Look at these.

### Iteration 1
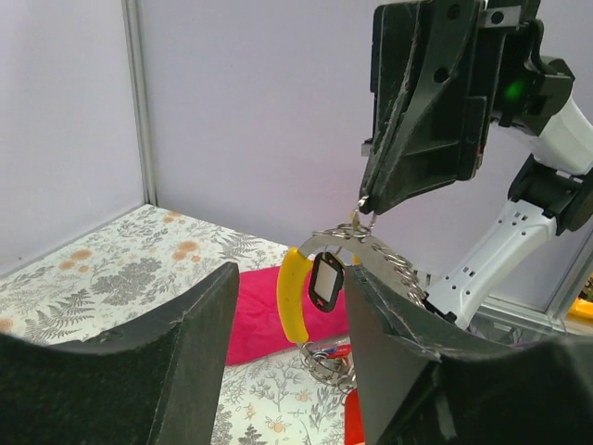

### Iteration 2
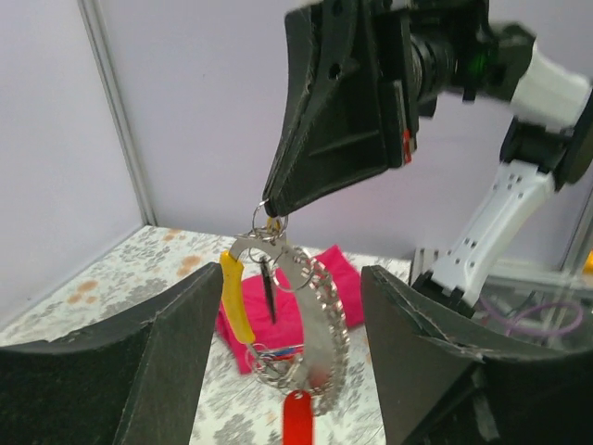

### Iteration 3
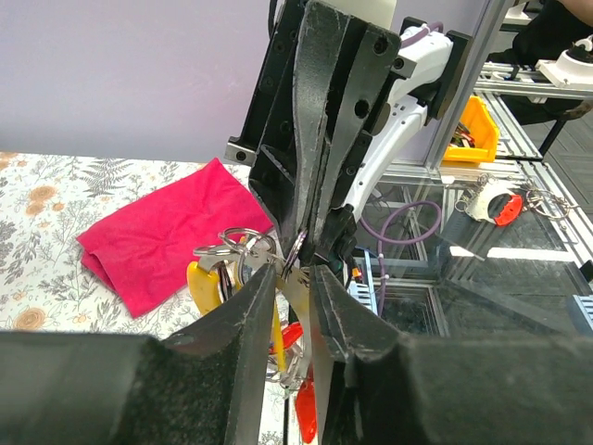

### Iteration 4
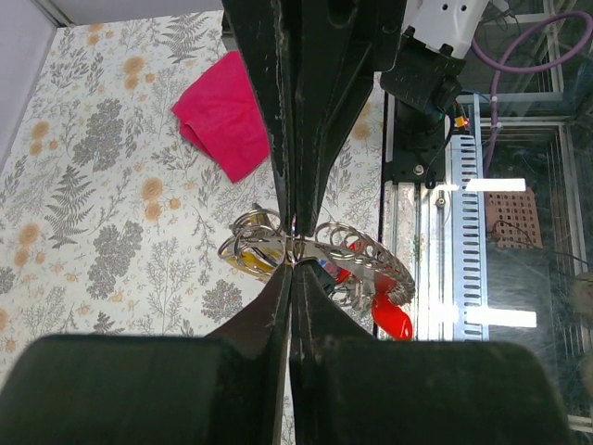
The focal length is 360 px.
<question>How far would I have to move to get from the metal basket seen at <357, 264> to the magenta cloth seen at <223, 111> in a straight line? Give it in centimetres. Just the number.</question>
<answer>47.2</answer>
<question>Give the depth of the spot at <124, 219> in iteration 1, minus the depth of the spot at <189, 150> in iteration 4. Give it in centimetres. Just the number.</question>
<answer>30.9</answer>
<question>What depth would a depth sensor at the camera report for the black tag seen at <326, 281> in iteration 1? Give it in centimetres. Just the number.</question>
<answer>20.2</answer>
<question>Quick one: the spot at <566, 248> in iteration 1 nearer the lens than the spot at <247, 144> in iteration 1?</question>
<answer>yes</answer>
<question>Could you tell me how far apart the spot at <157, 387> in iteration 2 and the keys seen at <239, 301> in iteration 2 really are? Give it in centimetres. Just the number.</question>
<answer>13.0</answer>
